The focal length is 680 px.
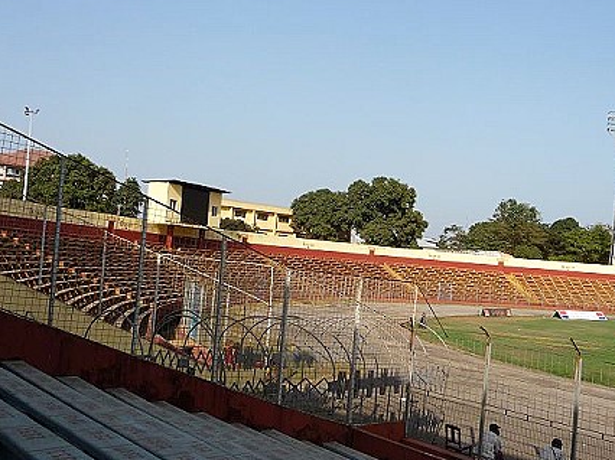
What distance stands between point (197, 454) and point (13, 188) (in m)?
7.07

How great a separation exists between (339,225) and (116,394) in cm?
7267

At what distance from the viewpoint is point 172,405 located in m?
6.55

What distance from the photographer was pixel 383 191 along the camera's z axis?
75.8 meters

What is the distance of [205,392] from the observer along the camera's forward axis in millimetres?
6850

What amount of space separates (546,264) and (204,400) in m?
55.6

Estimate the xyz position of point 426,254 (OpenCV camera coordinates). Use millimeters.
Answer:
(9645, 1992, 54085)

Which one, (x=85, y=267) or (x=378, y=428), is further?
(x=85, y=267)

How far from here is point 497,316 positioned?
143ft

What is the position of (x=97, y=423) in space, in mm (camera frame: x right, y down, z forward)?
(-1318, 1220, 4308)

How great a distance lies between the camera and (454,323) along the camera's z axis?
34585 mm

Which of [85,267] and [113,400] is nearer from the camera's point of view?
[113,400]

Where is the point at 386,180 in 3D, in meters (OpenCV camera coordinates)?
(8.97, -5.56, 76.58)

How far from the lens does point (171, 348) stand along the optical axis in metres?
7.91

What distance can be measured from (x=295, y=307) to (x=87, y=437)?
5.37 metres

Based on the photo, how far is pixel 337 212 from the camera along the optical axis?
78890 mm

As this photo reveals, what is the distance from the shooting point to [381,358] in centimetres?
970

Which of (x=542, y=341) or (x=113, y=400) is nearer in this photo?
(x=113, y=400)

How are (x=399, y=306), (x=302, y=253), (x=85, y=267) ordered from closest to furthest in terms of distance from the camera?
(x=85, y=267)
(x=399, y=306)
(x=302, y=253)

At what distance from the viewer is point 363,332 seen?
9.12m

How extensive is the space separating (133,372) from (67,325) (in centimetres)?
88

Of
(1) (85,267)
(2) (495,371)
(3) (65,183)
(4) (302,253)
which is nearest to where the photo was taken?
(3) (65,183)

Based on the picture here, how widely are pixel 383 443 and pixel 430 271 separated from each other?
44446 millimetres
